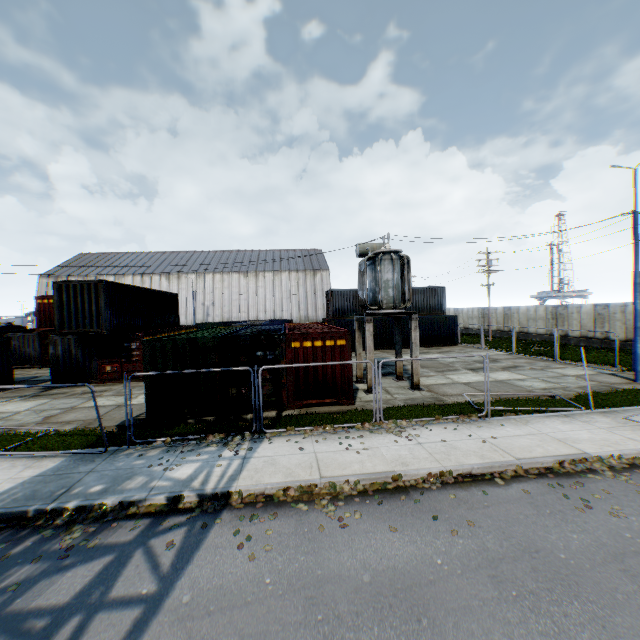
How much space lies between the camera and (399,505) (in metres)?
6.48

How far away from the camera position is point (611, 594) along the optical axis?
433 centimetres

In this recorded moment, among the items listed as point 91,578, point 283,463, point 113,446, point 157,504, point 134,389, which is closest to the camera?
point 91,578

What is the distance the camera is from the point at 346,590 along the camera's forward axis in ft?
14.9

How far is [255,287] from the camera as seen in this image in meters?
55.3

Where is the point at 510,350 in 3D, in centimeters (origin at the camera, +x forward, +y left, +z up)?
(2689, -1601, -256)

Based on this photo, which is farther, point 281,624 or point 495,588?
point 495,588

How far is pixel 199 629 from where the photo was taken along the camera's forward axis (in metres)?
4.07

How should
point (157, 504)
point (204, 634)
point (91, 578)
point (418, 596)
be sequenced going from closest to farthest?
point (204, 634), point (418, 596), point (91, 578), point (157, 504)

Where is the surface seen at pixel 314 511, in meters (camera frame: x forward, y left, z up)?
(6.39, 0.11, -3.82)

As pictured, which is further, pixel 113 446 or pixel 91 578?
pixel 113 446

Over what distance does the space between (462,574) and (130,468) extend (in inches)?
303

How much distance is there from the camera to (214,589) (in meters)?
4.66

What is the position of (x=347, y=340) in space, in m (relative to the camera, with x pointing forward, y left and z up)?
(12.66, -1.09, -0.81)

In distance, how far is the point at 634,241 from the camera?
14523 millimetres

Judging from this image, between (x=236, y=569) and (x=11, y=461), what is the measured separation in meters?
8.11

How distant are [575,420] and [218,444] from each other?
11.2 m

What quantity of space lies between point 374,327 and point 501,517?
24176 mm

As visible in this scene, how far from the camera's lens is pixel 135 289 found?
70.0ft

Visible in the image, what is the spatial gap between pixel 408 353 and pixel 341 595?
77.8 ft

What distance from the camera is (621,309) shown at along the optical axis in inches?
953

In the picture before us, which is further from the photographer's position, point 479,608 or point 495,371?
point 495,371

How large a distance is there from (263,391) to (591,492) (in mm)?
9707
